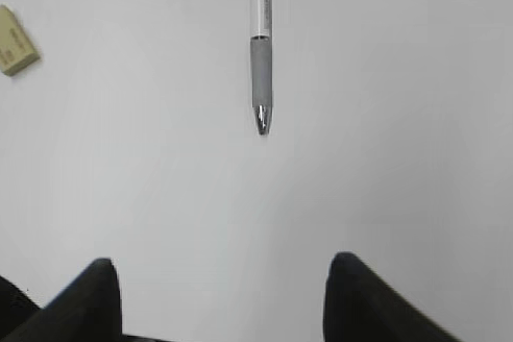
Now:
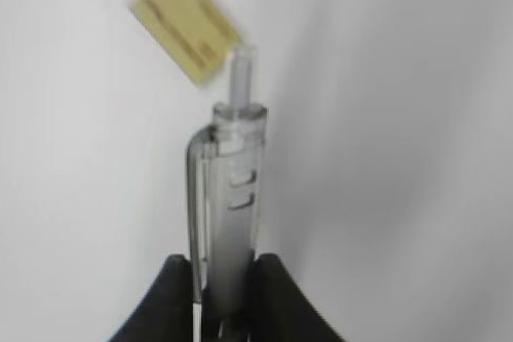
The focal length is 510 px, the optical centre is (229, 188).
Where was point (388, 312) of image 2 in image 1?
[331, 5]
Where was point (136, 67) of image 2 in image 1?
out of view
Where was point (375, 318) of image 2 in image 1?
[323, 11]
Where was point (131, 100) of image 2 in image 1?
out of view
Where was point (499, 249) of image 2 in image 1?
out of view
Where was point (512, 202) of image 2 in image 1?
out of view
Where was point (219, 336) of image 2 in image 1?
moved
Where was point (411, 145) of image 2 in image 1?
out of view
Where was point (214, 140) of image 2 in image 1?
out of view
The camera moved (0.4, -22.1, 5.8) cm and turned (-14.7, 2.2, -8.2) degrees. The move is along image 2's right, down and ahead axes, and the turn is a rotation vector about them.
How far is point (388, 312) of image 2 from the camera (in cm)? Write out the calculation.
Match in image 1: (331, 5)
Lens distortion: small
With the camera's turn undone = (331, 5) rotated by (14.7, -2.2, 8.2) degrees = (361, -140)
Parallax in y = -140 − 312 = -452 px
Pixels from centre = -140 − 188 = -328 px
Depth = (focal length × move down − pixels from centre × move ahead) ÷ parallax = (510 × (-22.1) − (-328) × 5.8) ÷ (-452) = (-11271 − (-1902.4)) ÷ (-452) = -9368.6 ÷ (-452) = 20.7 cm
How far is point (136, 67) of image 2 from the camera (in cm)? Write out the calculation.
Match in image 1: out of view, so can't triangulate
Depth ≈ 17.4 cm
